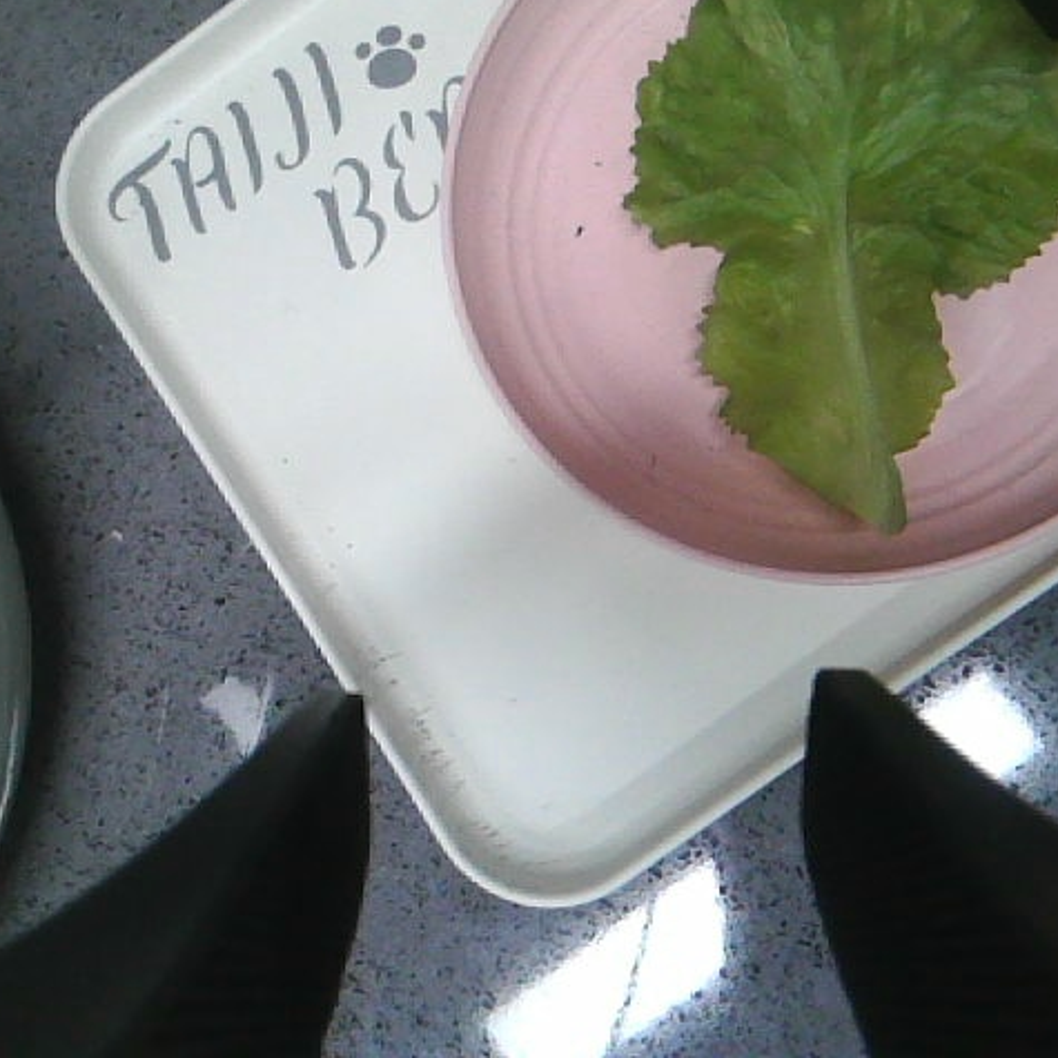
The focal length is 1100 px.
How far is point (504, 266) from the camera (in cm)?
31.2
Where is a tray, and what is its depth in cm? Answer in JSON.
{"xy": [584, 689], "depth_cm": 29.3}
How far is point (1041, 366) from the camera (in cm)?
28.7
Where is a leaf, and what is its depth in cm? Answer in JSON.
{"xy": [876, 150], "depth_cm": 28.4}
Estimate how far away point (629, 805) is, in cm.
28.7
